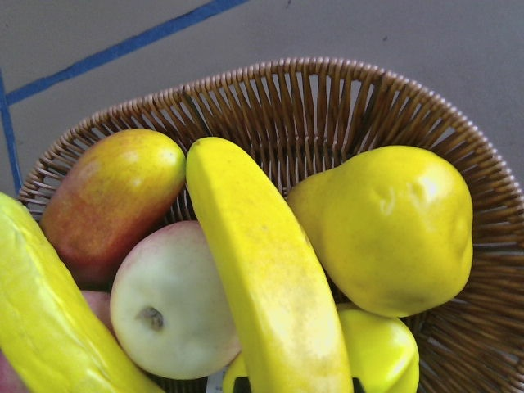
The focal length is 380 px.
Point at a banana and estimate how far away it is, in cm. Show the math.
Position in the image: (279, 295)
Edges: (222, 282), (313, 253)
Apparent span = sqrt((313 - 222)^2 + (282 - 253)^2) = 96 px
Physical span: about 3.5 cm
Distance from the camera = focal length * physical span / apparent span = 380 * 3.5 / 96 = 13.9 cm
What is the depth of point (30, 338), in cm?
16.6
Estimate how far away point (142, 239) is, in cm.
20.8
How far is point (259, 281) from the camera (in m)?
0.128
